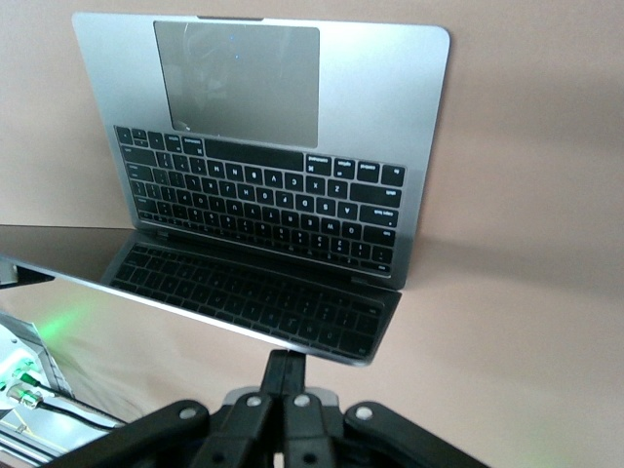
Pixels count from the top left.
Is the laptop at (x=274, y=194) less than 700 millimeters out from the lens?
A: No
B: Yes
Answer: B
How long would a straight line from the spot at pixel (x=397, y=381) to the spot at pixel (x=558, y=52) be?
A: 153 millimeters
B: 334 millimeters
Answer: B
Depth reading at the spot at pixel (x=559, y=127)?
A: 358 millimeters
B: 237 millimeters
Answer: B
Need to know the nearer one: the spot at pixel (x=397, y=381) or the spot at pixel (x=64, y=63).
A: the spot at pixel (x=64, y=63)
B: the spot at pixel (x=397, y=381)
Answer: A
What's the additional depth of the spot at pixel (x=292, y=251) compared with the spot at pixel (x=558, y=52)?
A: 135 millimeters
B: 86 millimeters
C: 54 millimeters
D: 214 millimeters
Answer: A
Give me the depth of the spot at pixel (x=362, y=89).
A: 539 millimeters
B: 258 millimeters
Answer: B
depth from camera for the spot at pixel (x=19, y=73)
A: 369 millimeters
B: 217 millimeters
Answer: A
